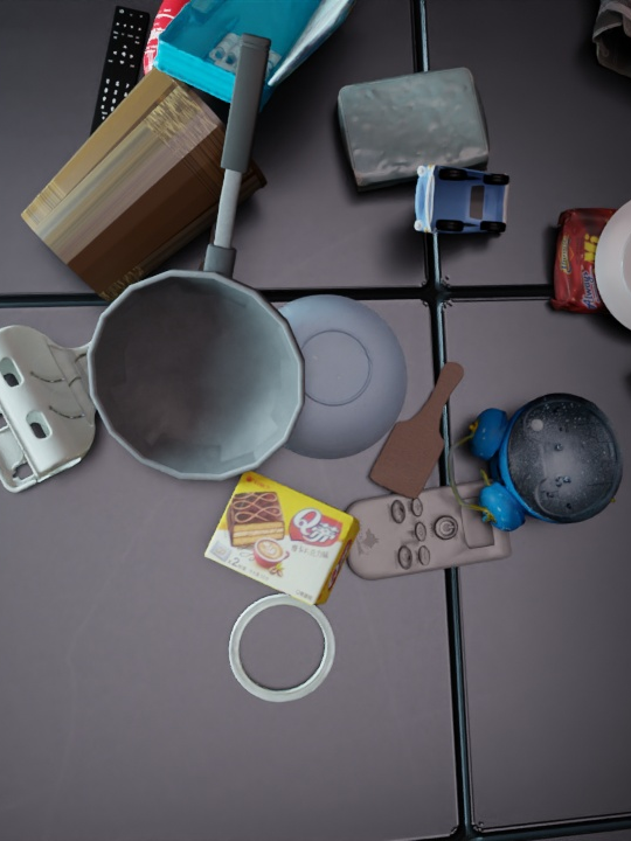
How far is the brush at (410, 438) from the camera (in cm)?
98.1
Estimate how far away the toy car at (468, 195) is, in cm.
94.8
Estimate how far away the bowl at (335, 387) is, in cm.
94.1
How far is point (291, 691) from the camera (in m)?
0.94
